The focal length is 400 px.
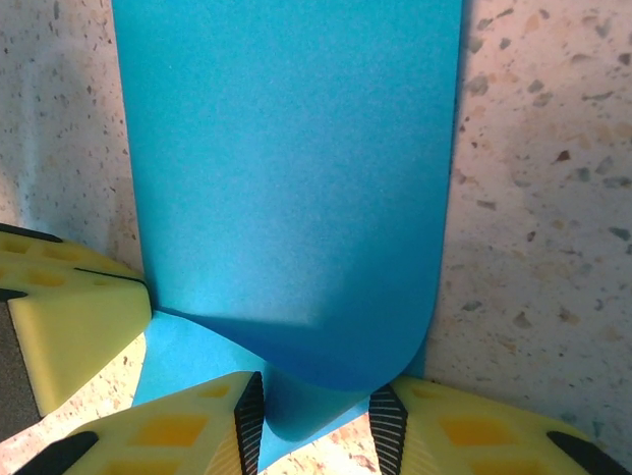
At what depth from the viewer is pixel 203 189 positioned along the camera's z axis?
11.0cm

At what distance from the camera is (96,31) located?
12.4cm

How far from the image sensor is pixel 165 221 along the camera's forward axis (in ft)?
0.40

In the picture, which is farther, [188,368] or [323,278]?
[188,368]

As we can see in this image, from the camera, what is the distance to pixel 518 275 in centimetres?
7.3

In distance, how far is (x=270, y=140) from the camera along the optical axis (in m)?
0.10

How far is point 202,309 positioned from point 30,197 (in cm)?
10.7

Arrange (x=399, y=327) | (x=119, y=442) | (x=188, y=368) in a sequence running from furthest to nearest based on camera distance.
(x=188, y=368) > (x=399, y=327) > (x=119, y=442)

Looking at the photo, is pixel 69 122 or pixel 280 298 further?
pixel 69 122

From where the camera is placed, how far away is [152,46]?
0.363ft

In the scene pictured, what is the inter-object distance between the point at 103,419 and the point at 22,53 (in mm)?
150

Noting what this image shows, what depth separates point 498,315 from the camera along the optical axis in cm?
7.6

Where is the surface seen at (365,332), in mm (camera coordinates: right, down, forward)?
(11, 22, 91)

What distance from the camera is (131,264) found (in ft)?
0.45

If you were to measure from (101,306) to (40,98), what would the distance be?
0.09 meters

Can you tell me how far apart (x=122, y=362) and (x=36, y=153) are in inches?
3.54

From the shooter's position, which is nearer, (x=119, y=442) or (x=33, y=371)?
(x=119, y=442)

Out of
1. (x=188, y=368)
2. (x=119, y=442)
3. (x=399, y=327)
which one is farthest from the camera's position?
(x=188, y=368)

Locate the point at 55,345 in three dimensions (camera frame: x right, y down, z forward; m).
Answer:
(-0.067, 0.028, 0.101)

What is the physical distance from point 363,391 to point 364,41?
76 millimetres

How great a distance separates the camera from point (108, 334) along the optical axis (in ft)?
0.38

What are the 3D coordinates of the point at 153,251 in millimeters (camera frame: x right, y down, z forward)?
(-52, 4, 127)

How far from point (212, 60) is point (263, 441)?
10.3 cm
